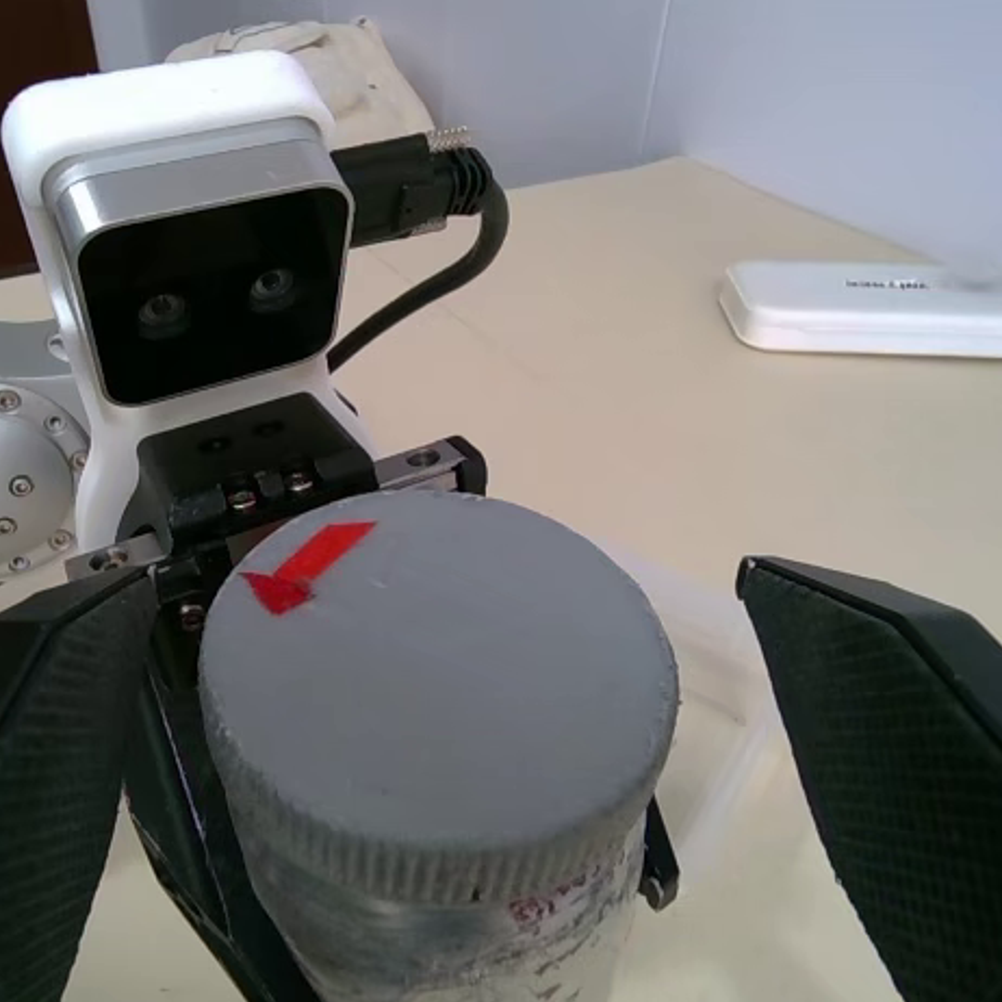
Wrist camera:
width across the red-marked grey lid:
4.7 centimetres
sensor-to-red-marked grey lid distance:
8.1 centimetres
